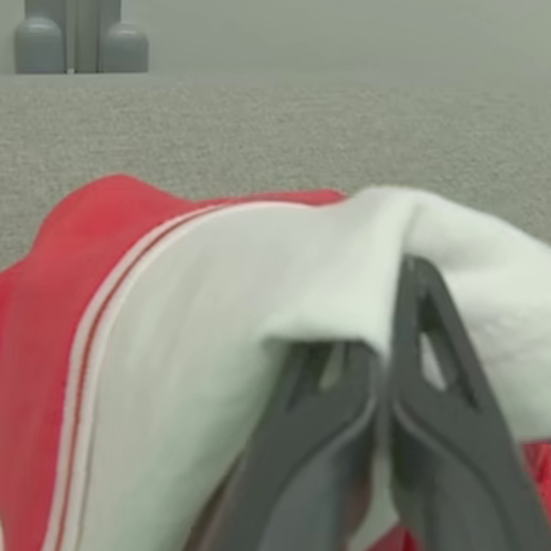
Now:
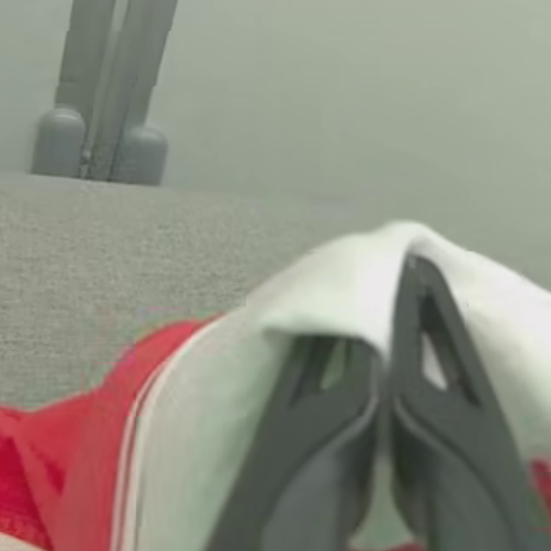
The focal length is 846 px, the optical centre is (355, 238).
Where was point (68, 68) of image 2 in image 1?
out of view
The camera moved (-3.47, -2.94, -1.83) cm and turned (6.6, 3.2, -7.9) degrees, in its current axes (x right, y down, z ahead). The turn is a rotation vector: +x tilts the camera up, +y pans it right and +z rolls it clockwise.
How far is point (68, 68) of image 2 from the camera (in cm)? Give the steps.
In image 1: out of view, so can't triangulate
Depth ≈ 69.9 cm
